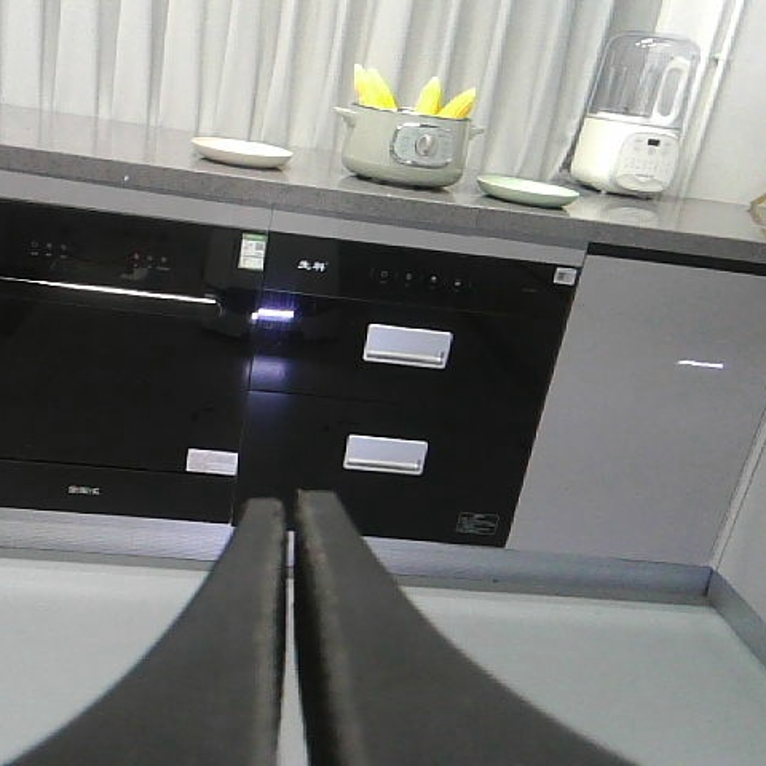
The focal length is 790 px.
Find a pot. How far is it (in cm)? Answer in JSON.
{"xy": [396, 147], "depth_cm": 159.5}
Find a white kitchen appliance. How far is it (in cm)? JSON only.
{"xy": [627, 144], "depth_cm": 181.2}
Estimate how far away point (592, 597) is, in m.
1.840
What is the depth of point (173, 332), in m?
1.457
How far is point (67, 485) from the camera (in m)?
1.553
